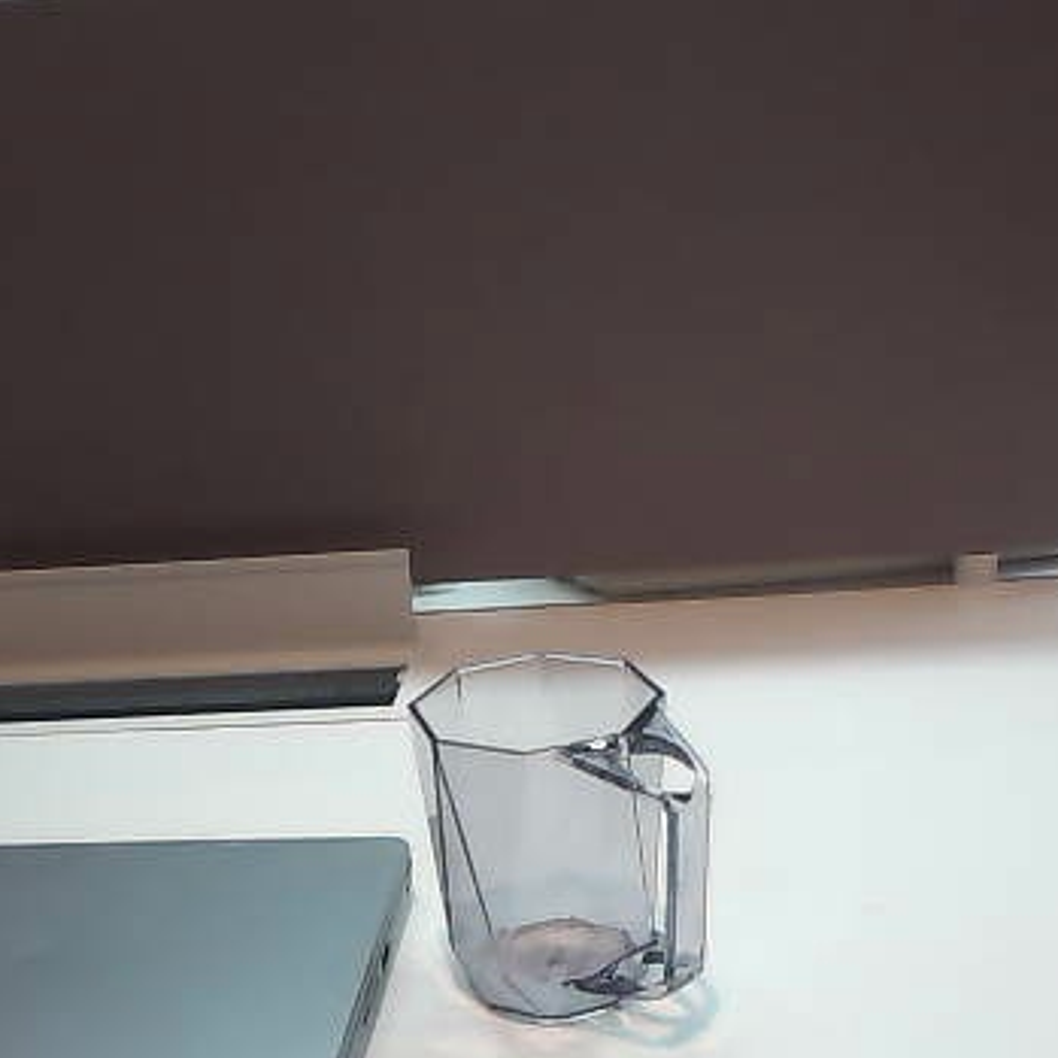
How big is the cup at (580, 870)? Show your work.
Real size: about 11.9 cm
Endpoints: (544, 655), (603, 1008)
Size in the image = sqrt((603 - 544)^2 + (1008 - 655)^2) = 358 px
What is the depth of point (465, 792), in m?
0.42
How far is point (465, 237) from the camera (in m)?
0.71
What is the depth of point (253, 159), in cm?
70.4
